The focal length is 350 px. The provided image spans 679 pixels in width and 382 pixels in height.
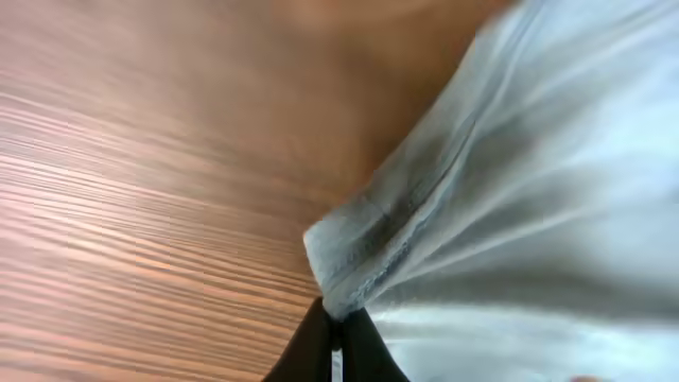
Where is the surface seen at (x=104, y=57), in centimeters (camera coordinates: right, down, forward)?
(-9.1, -5.2, 13.2)

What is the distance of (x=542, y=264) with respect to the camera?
193 millimetres

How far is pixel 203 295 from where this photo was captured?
19.3cm

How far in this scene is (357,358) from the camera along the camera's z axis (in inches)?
2.45

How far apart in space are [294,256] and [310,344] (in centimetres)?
12.5

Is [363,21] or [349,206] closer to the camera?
[363,21]

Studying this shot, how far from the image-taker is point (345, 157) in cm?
16.7

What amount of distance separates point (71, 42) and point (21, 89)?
0.093 feet

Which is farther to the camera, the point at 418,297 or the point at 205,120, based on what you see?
the point at 418,297

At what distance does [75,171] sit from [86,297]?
0.07 metres

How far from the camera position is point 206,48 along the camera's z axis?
0.447 feet

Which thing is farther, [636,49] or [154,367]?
[154,367]

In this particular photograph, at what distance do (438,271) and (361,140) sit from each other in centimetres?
8.0

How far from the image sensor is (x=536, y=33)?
143 mm

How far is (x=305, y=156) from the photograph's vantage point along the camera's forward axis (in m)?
0.16

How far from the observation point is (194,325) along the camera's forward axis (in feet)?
0.66

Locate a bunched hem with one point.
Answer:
[366,249]

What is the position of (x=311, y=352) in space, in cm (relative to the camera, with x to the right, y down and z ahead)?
(-0.5, 3.0, 6.4)
